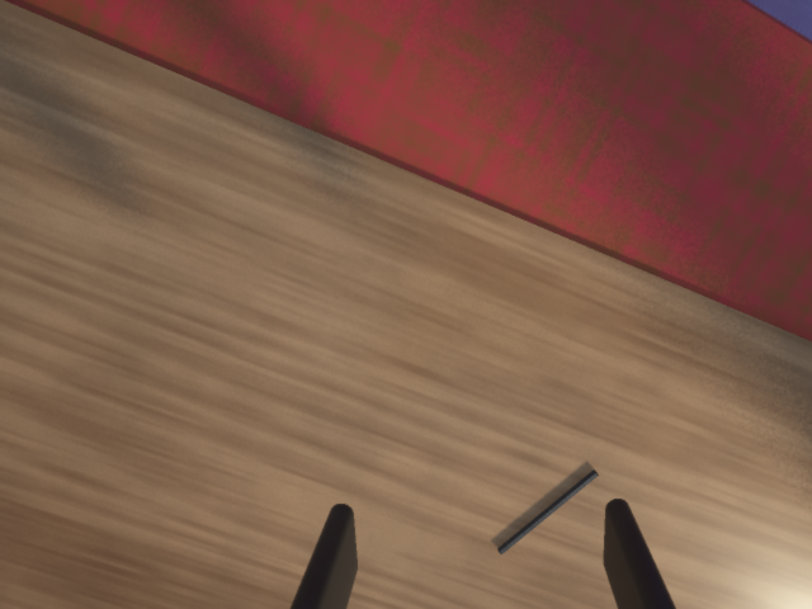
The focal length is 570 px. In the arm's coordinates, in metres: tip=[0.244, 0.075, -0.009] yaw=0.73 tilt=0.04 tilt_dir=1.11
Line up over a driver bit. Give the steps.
Driver bit: pixel (547, 511)
Spot straight below the gripper: (471, 428)
Offset right in the picture ≈ 0.027 m
Offset up in the picture ≈ -0.034 m
Picture right, in the arm's axes = (cos(yaw), sin(yaw)) = (cos(0.73), sin(0.73)) = (0.745, 0.667)
Picture up, in the arm's axes = (-sin(yaw), cos(yaw)) = (-0.667, 0.745)
Move = offset right * picture right + offset up * picture up = 0.027 * (0.745, 0.667) + (-0.034) * (-0.667, 0.745) = (0.043, -0.007) m
Goal = tip + move = (0.244, 0.075) + (0.043, -0.007) = (0.287, 0.068) m
Distance to move = sqrt(0.043^2 + (-0.007)^2) = 0.044 m
Already lined up (within 0.02 m)? 0.044 >= 0.02, so no
